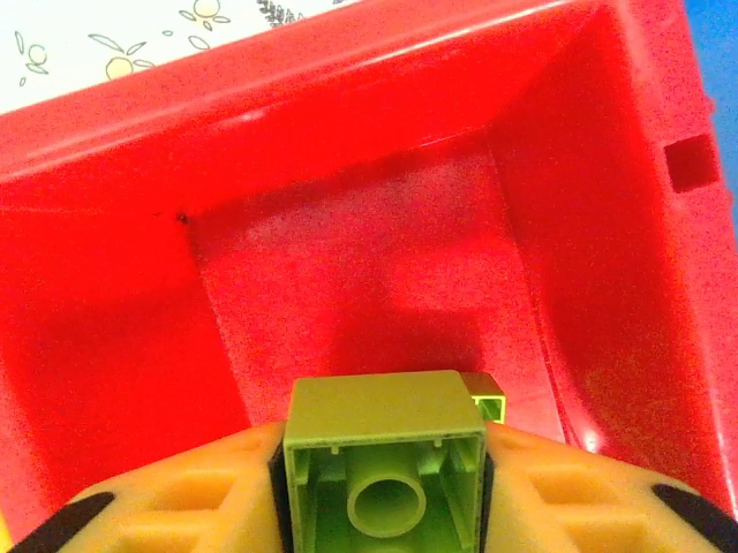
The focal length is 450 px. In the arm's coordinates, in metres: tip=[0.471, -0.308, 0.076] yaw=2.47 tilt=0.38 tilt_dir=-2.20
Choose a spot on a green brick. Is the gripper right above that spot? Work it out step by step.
Green brick: pixel (383, 430)
Spot straight below the gripper: (381, 441)
Gap right in the image: about 0.001 m
Gap up in the image: about 0.011 m
Image right, in the arm's axes = (cos(yaw), sin(yaw)) = (cos(2.47), sin(2.47)) = (-0.783, 0.622)
Image up, in the arm's axes = (-sin(yaw), cos(yaw)) = (-0.622, -0.783)
Move = gap right * image right + gap up * image up = 0.001 * (-0.783, 0.622) + 0.011 * (-0.622, -0.783) = (-0.008, -0.008) m
Goal = tip + move = (0.471, -0.308) + (-0.008, -0.008) = (0.463, -0.316) m
Distance to move = sqrt((-0.008)^2 + (-0.008)^2) = 0.011 m
Lined up (within 0.02 m)? 0.011 < 0.02, so yes
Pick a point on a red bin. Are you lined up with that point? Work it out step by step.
Red bin: pixel (140, 151)
Spot straight below the gripper: (381, 441)
Gap right in the image: about -0.037 m
Gap up in the image: about 0.056 m
Image right, in the arm's axes = (cos(yaw), sin(yaw)) = (cos(2.47), sin(2.47)) = (-0.783, 0.622)
Image up, in the arm's axes = (-sin(yaw), cos(yaw)) = (-0.622, -0.783)
Move = gap right * image right + gap up * image up = -0.037 * (-0.783, 0.622) + 0.056 * (-0.622, -0.783) = (-0.006, -0.067) m
Goal = tip + move = (0.471, -0.308) + (-0.006, -0.067) = (0.465, -0.375) m
Distance to move = sqrt((-0.006)^2 + (-0.067)^2) = 0.067 m
Lined up (within 0.02 m)? 0.067 >= 0.02, so no
